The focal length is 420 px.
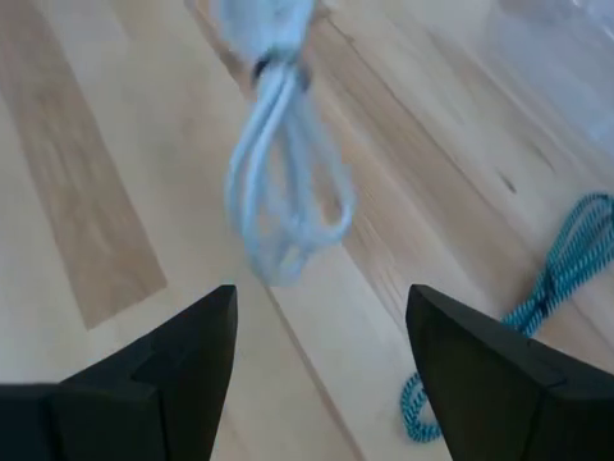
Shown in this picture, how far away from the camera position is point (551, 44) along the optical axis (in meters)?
0.265

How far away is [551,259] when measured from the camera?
199 mm

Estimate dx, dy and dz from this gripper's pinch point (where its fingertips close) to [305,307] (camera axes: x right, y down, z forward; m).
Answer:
(-0.006, 0.019, 0.094)

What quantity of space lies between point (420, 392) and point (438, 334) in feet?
0.368

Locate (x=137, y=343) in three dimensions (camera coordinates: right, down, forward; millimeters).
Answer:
(-30, 20, 70)

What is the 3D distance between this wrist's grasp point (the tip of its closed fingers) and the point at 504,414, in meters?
0.051

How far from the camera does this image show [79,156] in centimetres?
23.9

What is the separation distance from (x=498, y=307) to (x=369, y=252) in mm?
66

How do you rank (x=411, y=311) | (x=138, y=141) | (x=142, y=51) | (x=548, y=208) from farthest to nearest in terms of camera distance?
(x=142, y=51), (x=138, y=141), (x=548, y=208), (x=411, y=311)

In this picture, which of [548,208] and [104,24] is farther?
[104,24]

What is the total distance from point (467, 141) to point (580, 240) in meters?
0.076

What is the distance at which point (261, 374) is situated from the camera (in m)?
0.192

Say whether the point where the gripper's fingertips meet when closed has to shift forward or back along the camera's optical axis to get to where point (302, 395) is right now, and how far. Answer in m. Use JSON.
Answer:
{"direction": "forward", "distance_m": 0.079}

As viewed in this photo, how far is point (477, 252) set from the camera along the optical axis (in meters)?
0.213

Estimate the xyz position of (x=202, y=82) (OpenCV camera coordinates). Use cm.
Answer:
(-6.6, -9.4, 26.0)

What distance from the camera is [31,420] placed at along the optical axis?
0.033 m

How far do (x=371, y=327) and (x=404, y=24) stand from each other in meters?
0.198

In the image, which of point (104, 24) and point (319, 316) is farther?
point (104, 24)

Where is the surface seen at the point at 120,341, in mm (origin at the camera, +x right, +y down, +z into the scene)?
(-92, 54, 198)

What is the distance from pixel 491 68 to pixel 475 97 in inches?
1.02

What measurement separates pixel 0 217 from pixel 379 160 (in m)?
0.217

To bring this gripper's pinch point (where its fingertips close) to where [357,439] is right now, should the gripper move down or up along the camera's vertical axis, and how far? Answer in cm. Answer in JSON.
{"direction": "down", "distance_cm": 7.2}

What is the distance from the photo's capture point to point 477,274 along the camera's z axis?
0.209 meters

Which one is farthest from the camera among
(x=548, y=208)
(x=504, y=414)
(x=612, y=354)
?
(x=548, y=208)

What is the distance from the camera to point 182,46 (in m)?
0.272

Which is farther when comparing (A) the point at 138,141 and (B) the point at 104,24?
(B) the point at 104,24

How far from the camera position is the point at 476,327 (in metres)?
0.081
